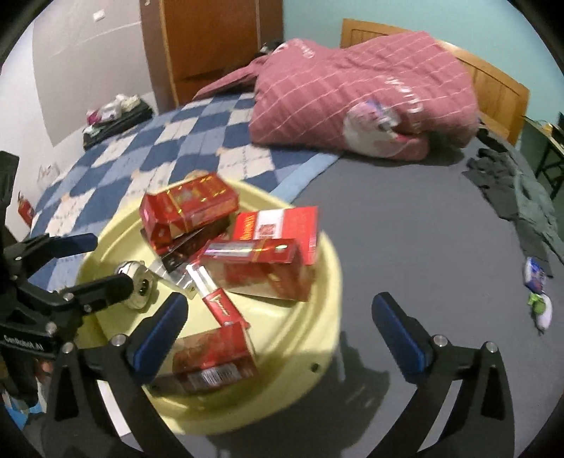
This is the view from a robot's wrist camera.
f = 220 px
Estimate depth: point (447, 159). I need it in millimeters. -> 403 millimeters
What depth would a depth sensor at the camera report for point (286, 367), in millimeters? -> 135 millimeters
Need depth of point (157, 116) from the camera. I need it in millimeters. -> 561 millimeters
